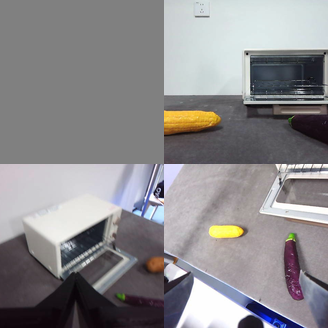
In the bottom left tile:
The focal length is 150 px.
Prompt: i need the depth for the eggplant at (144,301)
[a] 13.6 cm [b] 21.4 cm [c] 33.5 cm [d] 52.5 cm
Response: d

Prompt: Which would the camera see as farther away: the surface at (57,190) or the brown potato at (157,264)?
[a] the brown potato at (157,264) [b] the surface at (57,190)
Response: b

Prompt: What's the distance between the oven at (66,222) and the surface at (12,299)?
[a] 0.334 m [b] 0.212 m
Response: a

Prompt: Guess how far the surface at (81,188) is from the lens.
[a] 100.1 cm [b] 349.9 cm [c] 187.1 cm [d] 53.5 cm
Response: a

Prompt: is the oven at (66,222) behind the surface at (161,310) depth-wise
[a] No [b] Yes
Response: b

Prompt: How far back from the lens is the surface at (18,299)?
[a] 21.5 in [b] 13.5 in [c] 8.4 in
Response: a

